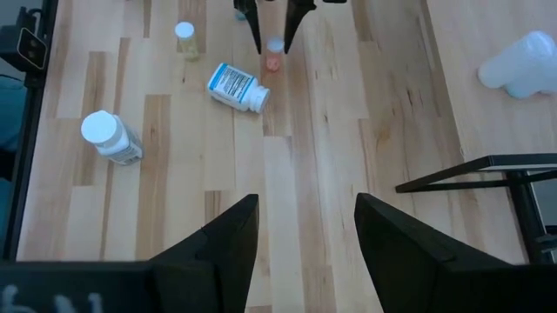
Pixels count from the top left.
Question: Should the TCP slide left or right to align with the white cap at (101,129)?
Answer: Left

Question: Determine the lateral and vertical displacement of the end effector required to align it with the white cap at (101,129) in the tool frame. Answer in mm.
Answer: Left 223 mm, then down 27 mm

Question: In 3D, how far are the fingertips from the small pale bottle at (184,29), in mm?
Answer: 383 mm

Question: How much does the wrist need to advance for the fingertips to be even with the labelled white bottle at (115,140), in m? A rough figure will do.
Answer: 0.23 m

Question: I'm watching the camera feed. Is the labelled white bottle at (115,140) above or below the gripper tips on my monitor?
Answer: Above

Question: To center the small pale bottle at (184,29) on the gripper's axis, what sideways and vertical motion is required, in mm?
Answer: Left 151 mm, then up 86 mm

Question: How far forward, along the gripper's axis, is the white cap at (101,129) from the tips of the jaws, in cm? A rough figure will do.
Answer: 22 cm

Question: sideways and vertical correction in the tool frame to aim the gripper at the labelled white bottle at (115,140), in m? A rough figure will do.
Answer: Left 0.21 m, then down 0.04 m

